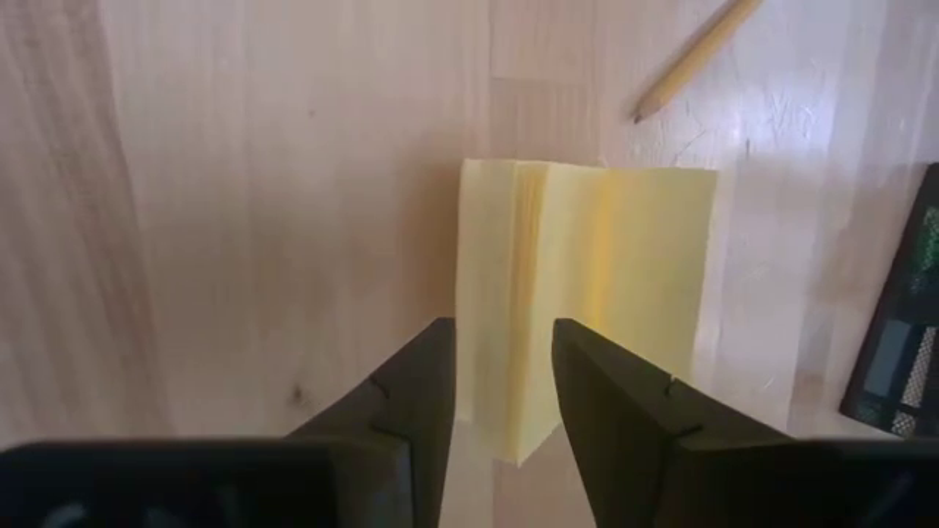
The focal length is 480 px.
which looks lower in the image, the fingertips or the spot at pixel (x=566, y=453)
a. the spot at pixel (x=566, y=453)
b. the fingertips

a

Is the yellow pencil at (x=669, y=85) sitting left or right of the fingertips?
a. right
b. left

a

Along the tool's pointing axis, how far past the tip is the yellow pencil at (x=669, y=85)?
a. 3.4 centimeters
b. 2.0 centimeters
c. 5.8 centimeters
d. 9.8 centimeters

d

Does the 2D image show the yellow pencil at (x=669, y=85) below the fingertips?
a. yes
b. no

b

